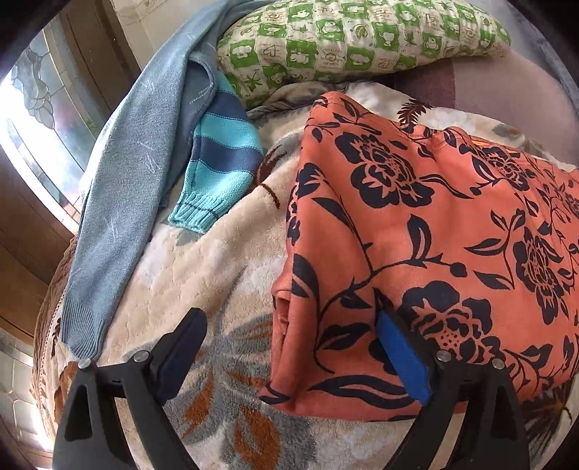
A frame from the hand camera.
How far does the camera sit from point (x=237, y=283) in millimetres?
Its depth is about 153 millimetres.

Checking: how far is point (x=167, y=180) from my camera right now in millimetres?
Roughly 224 millimetres from the viewpoint.

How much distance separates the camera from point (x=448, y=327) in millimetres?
Looks like 83 millimetres.

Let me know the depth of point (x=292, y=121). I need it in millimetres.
About 244 millimetres.

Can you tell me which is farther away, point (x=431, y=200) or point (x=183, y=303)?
I think point (x=183, y=303).

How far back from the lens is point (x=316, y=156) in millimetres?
131 millimetres, roughly.

